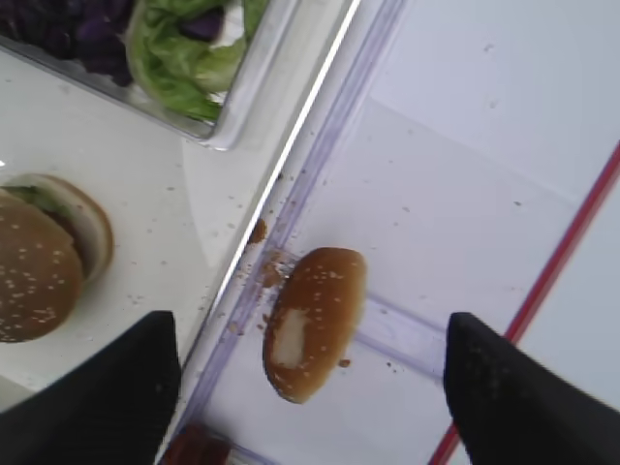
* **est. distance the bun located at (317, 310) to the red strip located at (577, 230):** 0.18 metres.
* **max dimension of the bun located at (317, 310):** 0.08 metres.
